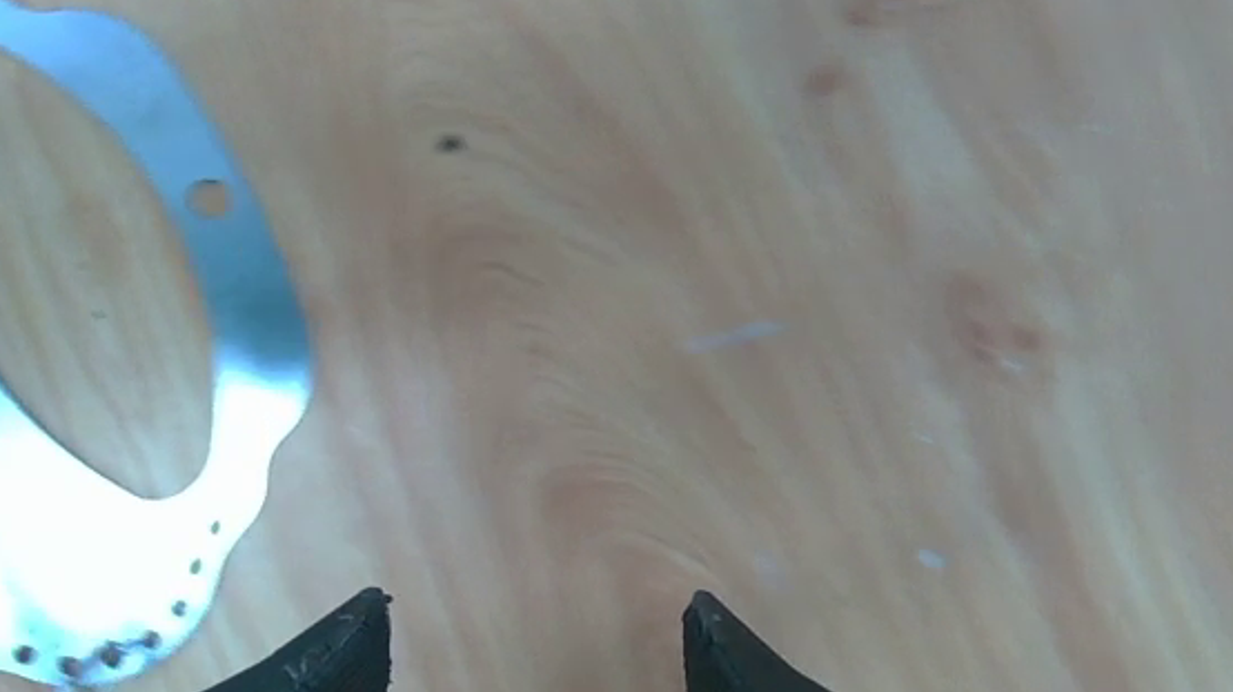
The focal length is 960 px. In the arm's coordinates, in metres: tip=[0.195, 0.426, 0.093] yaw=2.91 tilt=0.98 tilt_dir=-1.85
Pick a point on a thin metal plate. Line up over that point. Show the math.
Thin metal plate: at (34, 564)
Spot straight below the gripper: (523, 609)
Error right in the picture ≈ -0.109 m
Error up in the picture ≈ 0.009 m
Picture right, in the arm's axes = (cos(yaw), sin(yaw)) = (cos(2.91), sin(2.91)) = (-0.973, 0.230)
Picture up, in the arm's axes = (-sin(yaw), cos(yaw)) = (-0.230, -0.973)
Move = error right · picture right + error up · picture up = -0.109 · (-0.973, 0.230) + 0.009 · (-0.230, -0.973) = (0.104, -0.034) m
New position = tip + move = (0.195, 0.426) + (0.104, -0.034) = (0.299, 0.392) m
Distance to move = √(0.104² + (-0.034)²) = 0.109 m
Lined up before the move (within 0.02 m)? 0.109 ≥ 0.02, so no
